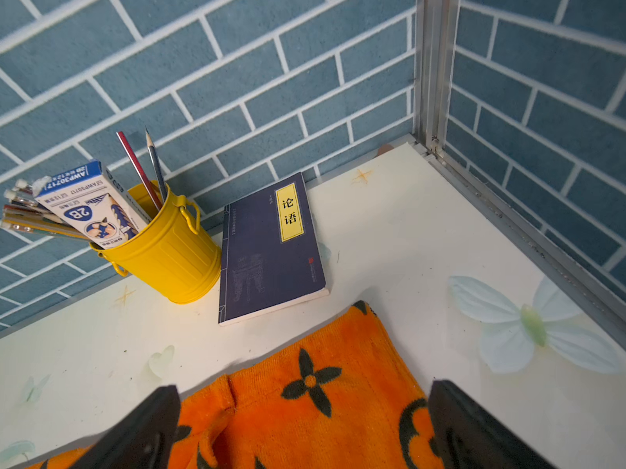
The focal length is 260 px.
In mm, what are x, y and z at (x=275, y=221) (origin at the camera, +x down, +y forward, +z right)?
(-17, 358, -53)

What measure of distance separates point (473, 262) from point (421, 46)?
9.96 inches

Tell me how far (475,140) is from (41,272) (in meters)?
0.66

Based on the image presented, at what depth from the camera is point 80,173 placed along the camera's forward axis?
0.19m

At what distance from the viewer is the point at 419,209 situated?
12.75 inches

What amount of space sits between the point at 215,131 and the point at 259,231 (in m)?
0.13

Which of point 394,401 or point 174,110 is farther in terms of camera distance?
point 174,110

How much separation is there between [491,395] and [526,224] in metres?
0.21

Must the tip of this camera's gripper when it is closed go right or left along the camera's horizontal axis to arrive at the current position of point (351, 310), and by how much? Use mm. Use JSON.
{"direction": "right", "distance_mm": 43}

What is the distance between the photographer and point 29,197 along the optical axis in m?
0.21

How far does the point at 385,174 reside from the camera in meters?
0.37

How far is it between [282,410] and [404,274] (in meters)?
0.17

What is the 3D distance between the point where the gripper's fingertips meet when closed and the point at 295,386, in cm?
16.5

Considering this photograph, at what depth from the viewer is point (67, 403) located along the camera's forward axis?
29.4 cm

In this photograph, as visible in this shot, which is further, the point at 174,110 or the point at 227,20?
the point at 174,110

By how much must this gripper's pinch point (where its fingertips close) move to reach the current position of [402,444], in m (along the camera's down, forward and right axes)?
(0.095, 0.106, 0.073)

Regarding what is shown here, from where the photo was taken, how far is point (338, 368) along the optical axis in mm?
242

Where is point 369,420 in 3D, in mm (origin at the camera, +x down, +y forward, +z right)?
(142, 215, 45)

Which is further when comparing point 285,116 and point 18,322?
point 18,322

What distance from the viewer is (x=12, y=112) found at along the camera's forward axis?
255 millimetres

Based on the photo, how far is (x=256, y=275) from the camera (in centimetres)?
31.5

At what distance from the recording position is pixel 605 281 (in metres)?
0.27

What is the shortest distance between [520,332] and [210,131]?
0.37 m

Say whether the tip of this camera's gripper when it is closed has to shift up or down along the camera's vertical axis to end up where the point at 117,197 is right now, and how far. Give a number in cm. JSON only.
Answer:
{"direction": "up", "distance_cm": 8.2}

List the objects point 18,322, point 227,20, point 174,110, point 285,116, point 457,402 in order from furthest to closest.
point 18,322
point 285,116
point 174,110
point 227,20
point 457,402

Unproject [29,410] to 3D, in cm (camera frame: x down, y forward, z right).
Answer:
(20.6, 30.2, -35.8)

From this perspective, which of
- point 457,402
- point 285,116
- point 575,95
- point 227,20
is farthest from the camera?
point 285,116
